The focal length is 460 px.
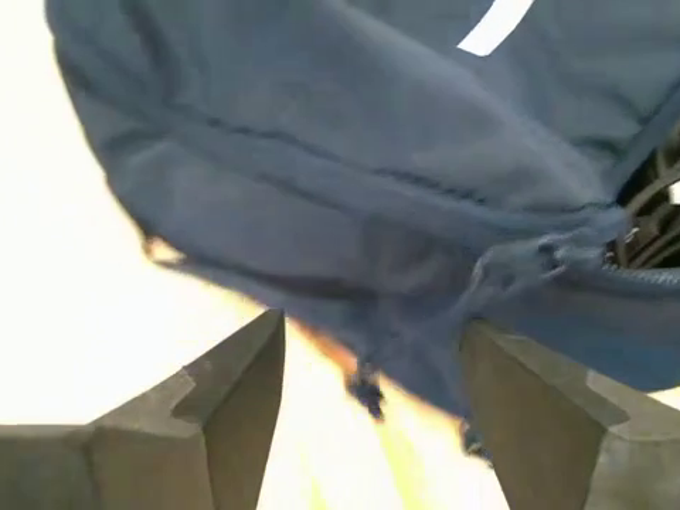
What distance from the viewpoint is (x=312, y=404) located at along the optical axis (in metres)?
0.191

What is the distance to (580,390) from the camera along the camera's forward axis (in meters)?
0.068

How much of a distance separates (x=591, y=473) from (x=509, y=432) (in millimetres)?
22

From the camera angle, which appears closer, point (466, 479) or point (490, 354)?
point (490, 354)

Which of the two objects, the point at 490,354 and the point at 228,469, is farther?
the point at 490,354

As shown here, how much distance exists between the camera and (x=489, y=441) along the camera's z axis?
9.0 cm

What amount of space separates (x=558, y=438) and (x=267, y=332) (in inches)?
2.09

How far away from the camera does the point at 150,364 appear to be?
8.03 inches

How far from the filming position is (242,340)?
8.6 cm

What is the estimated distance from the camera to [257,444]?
0.080 meters

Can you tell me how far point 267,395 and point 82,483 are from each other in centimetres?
5.2

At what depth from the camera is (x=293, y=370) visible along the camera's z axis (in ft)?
0.644

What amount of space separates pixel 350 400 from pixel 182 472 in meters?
0.149

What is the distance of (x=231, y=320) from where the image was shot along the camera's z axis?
0.210 meters

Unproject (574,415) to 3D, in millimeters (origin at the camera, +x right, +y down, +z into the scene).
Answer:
(33, 22, 64)

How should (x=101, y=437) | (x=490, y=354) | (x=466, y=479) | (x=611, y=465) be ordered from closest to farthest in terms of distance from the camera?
1. (x=101, y=437)
2. (x=611, y=465)
3. (x=490, y=354)
4. (x=466, y=479)

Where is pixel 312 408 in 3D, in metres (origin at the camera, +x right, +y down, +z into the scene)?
(-0.012, 0.064, 0.191)

